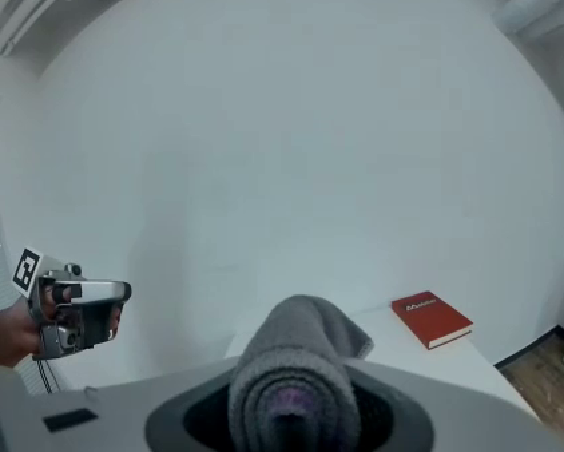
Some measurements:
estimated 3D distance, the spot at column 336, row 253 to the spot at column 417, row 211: 34 cm
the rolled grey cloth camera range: 4 cm
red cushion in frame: N
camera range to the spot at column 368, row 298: 69 cm
